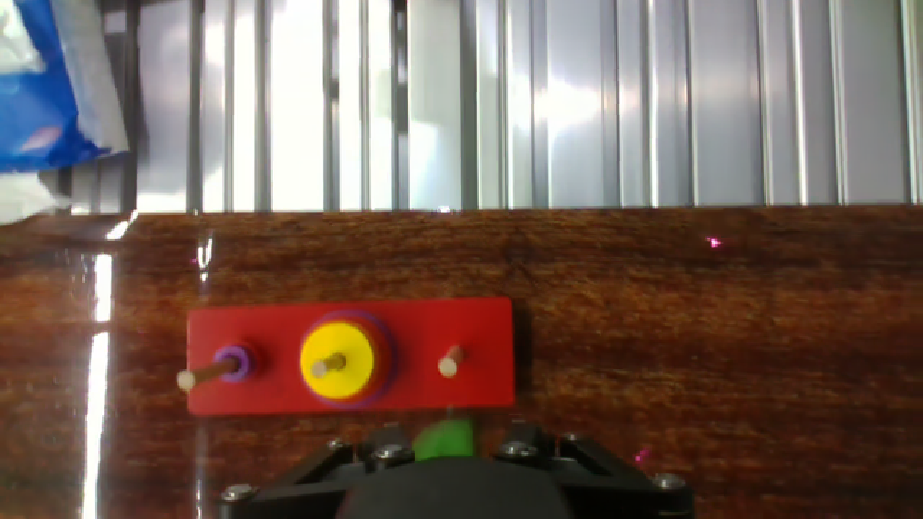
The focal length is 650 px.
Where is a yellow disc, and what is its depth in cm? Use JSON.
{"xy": [338, 338], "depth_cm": 32.0}
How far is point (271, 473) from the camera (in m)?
0.358
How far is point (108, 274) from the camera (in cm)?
37.0
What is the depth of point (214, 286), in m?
0.366
